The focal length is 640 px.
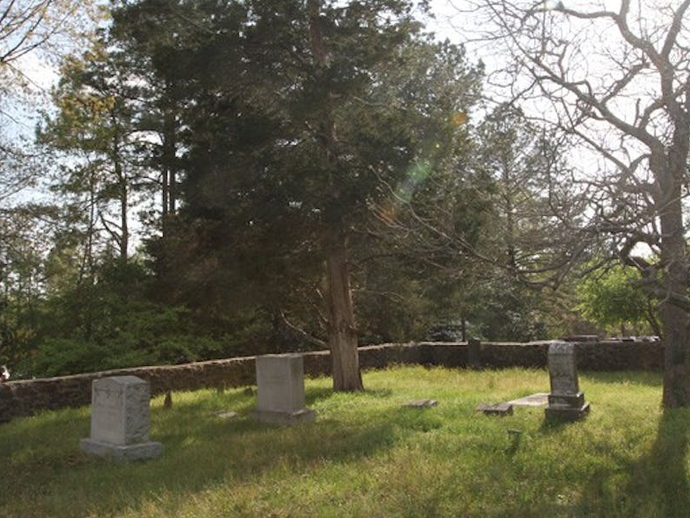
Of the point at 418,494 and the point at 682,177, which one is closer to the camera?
the point at 418,494

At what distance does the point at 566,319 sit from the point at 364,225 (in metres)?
15.6

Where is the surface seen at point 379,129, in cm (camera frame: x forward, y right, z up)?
(1453, 77, 293)

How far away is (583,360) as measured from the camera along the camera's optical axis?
21.9m

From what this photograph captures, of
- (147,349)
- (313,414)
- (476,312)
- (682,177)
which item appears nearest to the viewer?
(682,177)

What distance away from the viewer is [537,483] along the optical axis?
7038mm

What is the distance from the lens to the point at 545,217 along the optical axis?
30.5 feet

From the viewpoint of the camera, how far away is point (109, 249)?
28.1m

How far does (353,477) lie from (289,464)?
50.1 inches

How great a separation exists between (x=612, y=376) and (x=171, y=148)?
1461 cm

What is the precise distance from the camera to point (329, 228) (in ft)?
49.0

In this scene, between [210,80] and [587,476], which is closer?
[587,476]

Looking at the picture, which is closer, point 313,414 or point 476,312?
point 313,414

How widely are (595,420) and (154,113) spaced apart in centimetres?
2039

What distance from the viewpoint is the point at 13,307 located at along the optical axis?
2261cm

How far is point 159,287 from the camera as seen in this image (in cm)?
2044

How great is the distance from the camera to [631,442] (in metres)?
8.59

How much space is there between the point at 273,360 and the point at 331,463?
4730 mm

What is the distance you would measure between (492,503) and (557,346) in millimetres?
6214

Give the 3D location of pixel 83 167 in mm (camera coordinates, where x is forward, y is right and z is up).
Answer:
(26958, -10681, 3759)

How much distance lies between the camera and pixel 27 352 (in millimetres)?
17785

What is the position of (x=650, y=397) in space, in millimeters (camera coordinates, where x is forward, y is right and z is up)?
(13365, 6492, -2940)

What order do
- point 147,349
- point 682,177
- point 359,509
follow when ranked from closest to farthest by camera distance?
point 359,509
point 682,177
point 147,349
